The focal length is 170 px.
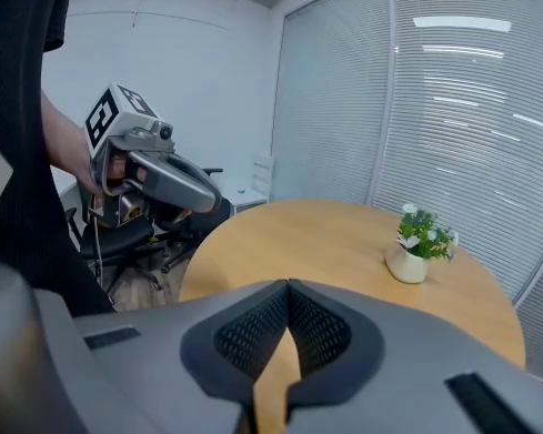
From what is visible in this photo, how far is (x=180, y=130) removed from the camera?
136.5cm

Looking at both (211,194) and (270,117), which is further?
(270,117)

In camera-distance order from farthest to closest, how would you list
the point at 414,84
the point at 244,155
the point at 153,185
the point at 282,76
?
the point at 244,155 → the point at 282,76 → the point at 414,84 → the point at 153,185

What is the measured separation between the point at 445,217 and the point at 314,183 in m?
0.953

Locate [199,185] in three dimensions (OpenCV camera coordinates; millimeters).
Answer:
(-75, -31, 166)

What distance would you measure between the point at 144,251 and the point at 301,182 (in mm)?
1552

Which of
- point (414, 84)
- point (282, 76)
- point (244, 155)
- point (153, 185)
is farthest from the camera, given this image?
point (244, 155)

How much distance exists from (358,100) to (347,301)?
1232mm

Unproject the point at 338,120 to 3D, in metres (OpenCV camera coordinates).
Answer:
(0.467, -0.688, 1.014)

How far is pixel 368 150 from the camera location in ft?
2.949

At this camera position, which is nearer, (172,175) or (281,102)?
(172,175)

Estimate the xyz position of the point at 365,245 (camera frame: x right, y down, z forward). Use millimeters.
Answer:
(310, 102, 504)

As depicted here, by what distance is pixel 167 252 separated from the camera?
1478mm

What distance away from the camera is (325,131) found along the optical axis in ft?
3.675

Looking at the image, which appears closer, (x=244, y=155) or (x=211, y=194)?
(x=211, y=194)

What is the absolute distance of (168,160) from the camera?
0.190m

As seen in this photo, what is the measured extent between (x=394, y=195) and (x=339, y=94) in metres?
0.806

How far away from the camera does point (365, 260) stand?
0.437 m

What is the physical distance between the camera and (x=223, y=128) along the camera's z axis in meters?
1.576

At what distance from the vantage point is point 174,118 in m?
1.292

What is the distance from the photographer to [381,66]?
648 millimetres

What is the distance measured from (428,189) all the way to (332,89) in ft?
3.121

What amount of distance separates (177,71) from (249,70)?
74.7cm
